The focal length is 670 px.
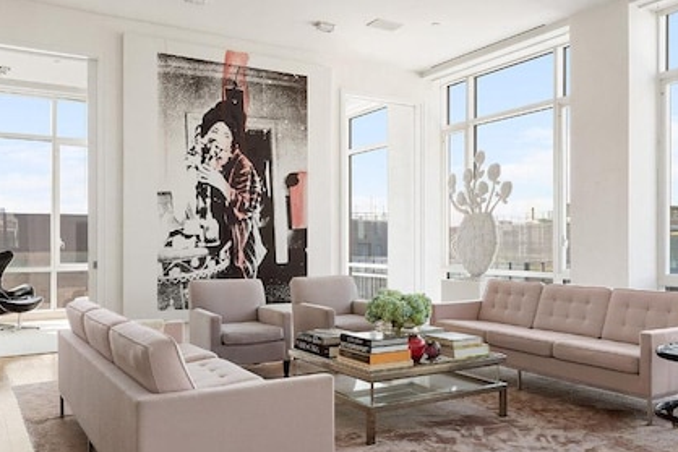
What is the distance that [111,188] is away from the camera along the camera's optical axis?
6.93 m

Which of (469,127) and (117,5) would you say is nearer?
(117,5)

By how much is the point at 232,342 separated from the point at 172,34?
3574 millimetres

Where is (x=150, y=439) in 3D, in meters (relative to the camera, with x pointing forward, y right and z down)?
(2.45, -0.68, 0.77)

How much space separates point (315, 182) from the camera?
795cm

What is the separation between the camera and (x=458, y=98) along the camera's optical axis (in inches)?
352

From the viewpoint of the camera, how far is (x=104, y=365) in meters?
3.08

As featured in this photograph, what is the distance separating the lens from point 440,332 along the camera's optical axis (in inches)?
181

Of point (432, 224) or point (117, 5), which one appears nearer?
point (117, 5)

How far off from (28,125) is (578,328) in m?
8.25

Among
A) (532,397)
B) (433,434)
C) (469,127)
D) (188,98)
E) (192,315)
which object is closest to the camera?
(433,434)

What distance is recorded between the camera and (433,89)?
29.6ft

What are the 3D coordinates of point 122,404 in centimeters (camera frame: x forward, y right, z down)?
(262, -83, 69)

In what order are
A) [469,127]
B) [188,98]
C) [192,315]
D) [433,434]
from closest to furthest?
[433,434], [192,315], [188,98], [469,127]

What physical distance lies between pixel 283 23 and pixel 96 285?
3.29 metres

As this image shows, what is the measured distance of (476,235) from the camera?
7.57 meters

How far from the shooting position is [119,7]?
22.0ft

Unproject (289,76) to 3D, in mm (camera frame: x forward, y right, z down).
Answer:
(7844, -563, -1728)

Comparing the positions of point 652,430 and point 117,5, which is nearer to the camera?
point 652,430

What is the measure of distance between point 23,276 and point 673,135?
28.4 ft

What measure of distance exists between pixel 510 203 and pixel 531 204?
1.09 ft

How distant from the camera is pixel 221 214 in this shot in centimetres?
737

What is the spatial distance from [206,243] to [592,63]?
437 cm
